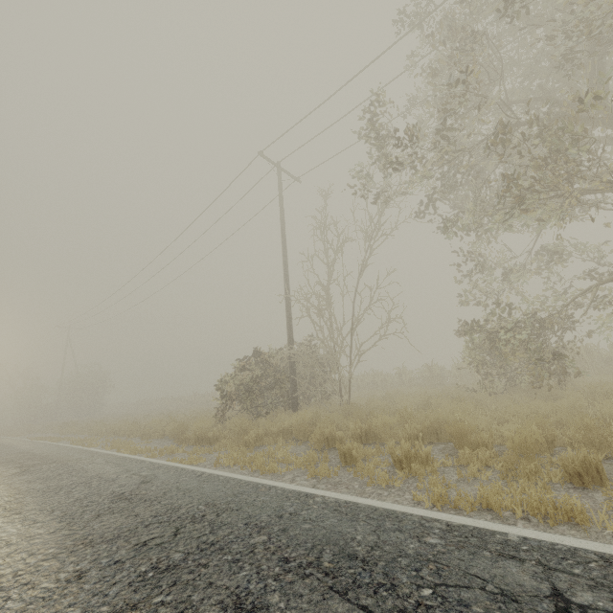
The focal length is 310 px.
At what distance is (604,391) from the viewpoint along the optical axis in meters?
7.62

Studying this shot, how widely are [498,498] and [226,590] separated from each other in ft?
8.78

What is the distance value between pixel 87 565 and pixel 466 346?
11.6 meters

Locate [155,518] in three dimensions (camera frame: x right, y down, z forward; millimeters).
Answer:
(-1603, 2255, 3258)

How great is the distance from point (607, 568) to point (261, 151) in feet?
51.9

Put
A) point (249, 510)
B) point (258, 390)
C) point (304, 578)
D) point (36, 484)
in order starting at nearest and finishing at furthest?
point (304, 578), point (249, 510), point (36, 484), point (258, 390)

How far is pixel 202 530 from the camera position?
2.86 metres

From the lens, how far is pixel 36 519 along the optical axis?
3.58 meters

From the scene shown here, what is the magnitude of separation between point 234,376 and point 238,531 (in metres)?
10.2

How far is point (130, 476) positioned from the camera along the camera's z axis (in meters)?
5.35

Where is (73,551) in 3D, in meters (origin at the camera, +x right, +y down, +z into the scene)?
(-2.03, 2.13, 2.67)

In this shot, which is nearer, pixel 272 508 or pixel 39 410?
pixel 272 508

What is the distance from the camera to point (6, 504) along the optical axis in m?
4.36

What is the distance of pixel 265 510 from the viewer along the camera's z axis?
3217 millimetres

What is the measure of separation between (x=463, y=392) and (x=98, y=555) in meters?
11.7

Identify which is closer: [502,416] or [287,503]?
[287,503]

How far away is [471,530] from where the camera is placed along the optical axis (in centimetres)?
243

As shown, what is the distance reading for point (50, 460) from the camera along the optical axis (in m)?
8.16

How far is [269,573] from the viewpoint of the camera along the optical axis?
2.07 m

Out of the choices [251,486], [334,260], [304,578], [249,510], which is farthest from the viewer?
[334,260]

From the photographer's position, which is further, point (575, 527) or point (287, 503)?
point (287, 503)

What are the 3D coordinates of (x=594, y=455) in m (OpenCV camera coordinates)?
(3.11, 1.61, 3.31)
